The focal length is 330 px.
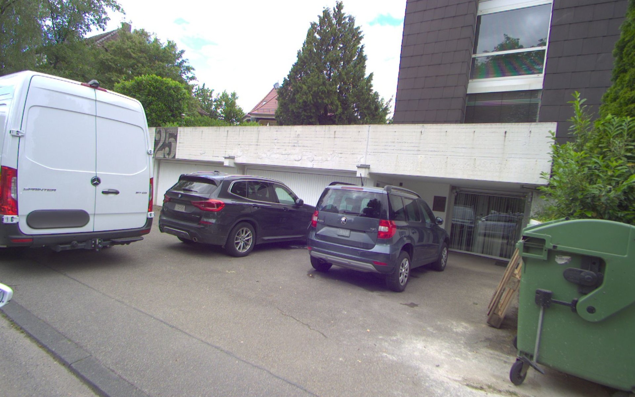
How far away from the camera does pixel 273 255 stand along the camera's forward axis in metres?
7.28

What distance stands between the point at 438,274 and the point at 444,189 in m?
4.12

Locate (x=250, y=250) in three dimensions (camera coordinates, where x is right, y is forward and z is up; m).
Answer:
(-1.44, 6.91, -0.87)

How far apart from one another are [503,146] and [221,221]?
654cm

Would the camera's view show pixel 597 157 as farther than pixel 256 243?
No

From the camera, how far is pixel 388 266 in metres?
4.97

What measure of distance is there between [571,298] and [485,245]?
333 inches

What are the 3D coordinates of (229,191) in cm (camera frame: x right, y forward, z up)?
(-176, 643, 31)

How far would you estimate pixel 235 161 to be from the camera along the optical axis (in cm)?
1202

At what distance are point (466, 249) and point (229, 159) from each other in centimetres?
876

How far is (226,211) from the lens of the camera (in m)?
6.17

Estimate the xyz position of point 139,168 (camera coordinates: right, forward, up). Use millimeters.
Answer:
(-2910, 5302, 601)

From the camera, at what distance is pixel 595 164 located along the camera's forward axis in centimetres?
435

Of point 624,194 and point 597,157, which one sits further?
point 597,157

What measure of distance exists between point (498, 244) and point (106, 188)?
10.3 metres

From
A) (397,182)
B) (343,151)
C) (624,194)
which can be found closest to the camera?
(624,194)

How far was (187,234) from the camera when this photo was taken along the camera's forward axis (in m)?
6.20

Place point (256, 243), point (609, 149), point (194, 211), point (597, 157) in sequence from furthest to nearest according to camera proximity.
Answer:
point (256, 243), point (194, 211), point (609, 149), point (597, 157)

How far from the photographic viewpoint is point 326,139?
10050mm

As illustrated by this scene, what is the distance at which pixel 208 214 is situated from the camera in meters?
6.10

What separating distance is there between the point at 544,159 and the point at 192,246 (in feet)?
26.2

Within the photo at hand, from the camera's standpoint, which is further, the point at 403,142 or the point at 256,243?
the point at 403,142

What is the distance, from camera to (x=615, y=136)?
12.9ft
